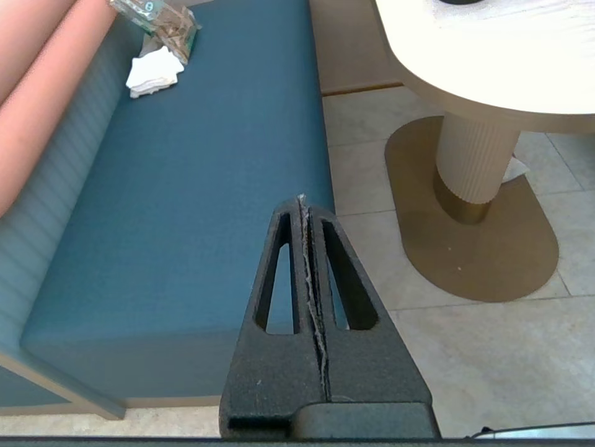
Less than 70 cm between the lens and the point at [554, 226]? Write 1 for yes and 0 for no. 0
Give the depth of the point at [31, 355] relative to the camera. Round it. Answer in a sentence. From the lens, the point at [31, 355] is about 66 cm away.
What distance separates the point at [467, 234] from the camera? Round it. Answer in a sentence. The camera's distance to the point at [467, 234] comes out to 111 cm.
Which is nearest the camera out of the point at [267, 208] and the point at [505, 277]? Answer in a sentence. Comparing how far the point at [267, 208] and the point at [505, 277] are from the camera, the nearer is the point at [267, 208].
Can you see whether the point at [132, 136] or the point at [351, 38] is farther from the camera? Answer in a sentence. Of the pair the point at [132, 136] and the point at [351, 38], the one farther out is the point at [351, 38].
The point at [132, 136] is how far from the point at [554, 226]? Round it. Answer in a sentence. From the point at [554, 226] to the point at [132, 136] it is 109 cm.
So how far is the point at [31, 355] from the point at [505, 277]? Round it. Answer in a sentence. A straight line from the point at [31, 355] to the point at [505, 277] would be 104 cm long.
